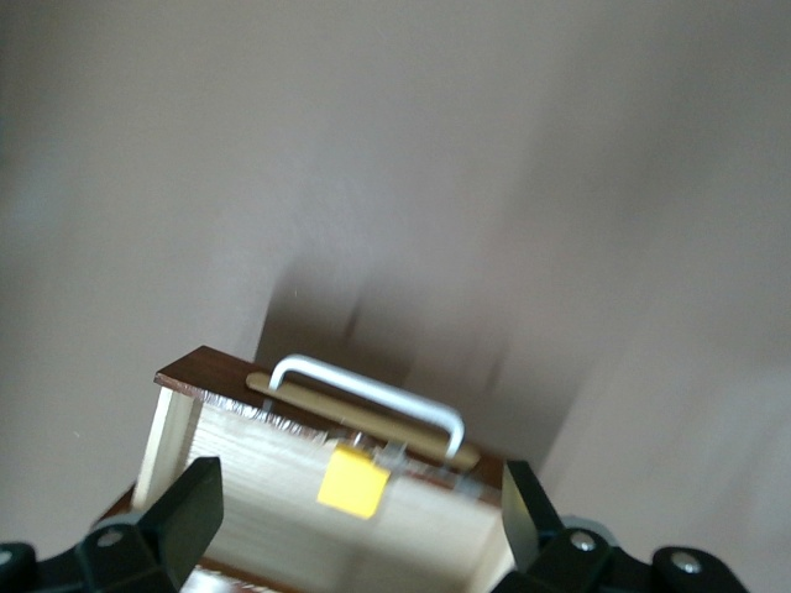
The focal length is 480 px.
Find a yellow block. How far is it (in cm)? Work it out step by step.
Pixel: (352, 487)
Edge pixels: (326, 472), (382, 492)
Size in the image = √((382 - 326)² + (492 - 472)²) = 59 px
Physical size ≈ 4.9 cm
Depth = focal length × physical size / size in the image = 480 × 4.9 / 59 = 39.9 cm
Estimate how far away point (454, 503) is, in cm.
44.6
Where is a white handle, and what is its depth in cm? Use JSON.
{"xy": [388, 395], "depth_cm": 39.9}
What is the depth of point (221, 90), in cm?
49.5
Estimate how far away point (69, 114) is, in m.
0.52
